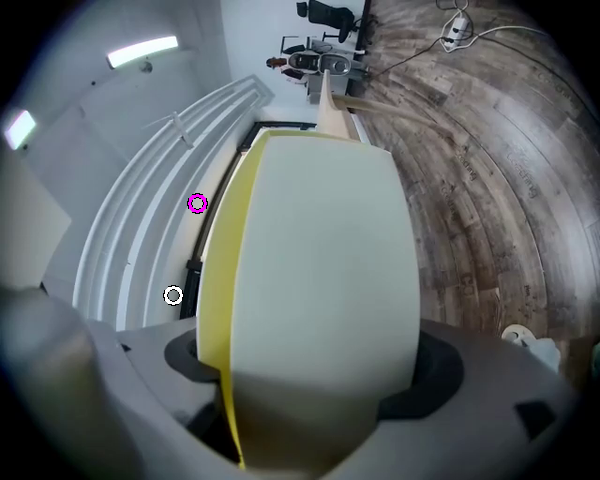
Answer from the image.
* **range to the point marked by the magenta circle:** 1.1 m
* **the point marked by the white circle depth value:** 0.9 m
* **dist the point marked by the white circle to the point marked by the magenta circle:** 0.8 m
